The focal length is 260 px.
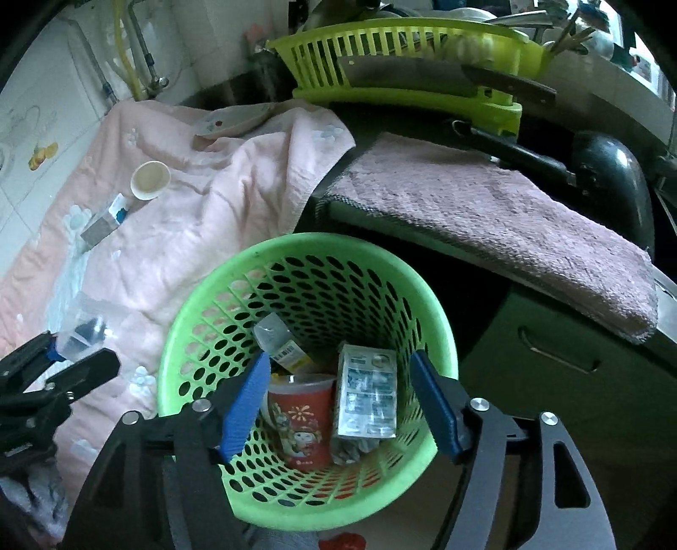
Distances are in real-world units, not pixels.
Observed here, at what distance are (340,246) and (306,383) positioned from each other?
0.557ft

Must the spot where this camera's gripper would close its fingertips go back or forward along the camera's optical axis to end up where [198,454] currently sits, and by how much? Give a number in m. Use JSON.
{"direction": "back", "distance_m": 0.078}

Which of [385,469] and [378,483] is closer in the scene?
[378,483]

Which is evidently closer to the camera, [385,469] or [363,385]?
[385,469]

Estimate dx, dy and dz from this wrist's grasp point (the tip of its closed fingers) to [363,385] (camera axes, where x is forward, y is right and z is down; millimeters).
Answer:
(143, 28, 71)

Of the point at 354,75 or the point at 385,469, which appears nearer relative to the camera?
the point at 385,469

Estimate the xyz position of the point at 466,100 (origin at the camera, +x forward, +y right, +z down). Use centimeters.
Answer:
(24.8, 17.2, -25.0)

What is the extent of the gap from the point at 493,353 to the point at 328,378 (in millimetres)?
215

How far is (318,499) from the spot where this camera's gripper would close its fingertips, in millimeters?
131

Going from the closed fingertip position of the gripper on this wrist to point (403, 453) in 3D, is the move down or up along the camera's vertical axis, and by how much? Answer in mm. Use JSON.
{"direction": "down", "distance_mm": 87}

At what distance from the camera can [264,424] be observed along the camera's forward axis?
31.2 centimetres

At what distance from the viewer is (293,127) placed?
0.30 metres

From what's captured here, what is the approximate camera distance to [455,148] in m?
0.26

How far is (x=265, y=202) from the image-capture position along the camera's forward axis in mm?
284

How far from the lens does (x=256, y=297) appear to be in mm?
305

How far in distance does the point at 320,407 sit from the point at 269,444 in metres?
0.10

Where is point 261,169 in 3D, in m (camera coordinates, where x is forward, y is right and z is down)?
(0.293, -0.095, -0.149)

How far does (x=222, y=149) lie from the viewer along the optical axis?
1.238 feet

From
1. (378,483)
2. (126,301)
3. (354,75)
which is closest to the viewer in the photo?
(378,483)

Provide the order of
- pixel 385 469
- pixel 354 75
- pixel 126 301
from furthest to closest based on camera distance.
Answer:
pixel 354 75, pixel 126 301, pixel 385 469

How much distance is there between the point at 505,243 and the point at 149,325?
0.36m

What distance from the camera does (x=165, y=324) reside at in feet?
0.83

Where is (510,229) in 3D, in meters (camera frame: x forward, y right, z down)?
(0.184, 0.148, -0.050)

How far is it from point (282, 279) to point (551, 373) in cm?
35.6

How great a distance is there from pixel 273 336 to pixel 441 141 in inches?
13.13

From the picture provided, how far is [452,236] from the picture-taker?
197 millimetres

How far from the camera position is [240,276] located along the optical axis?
27.6 cm
